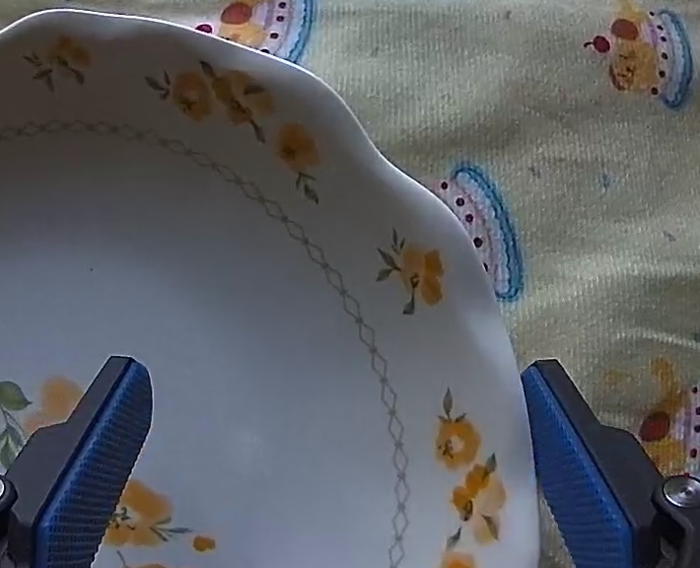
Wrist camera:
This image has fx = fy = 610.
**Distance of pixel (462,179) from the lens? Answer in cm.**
15 cm

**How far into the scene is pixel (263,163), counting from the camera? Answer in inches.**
5 in

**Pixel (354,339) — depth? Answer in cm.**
13 cm

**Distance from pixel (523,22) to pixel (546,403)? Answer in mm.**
113 mm

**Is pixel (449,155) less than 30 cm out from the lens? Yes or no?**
Yes

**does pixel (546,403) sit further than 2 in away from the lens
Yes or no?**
Yes

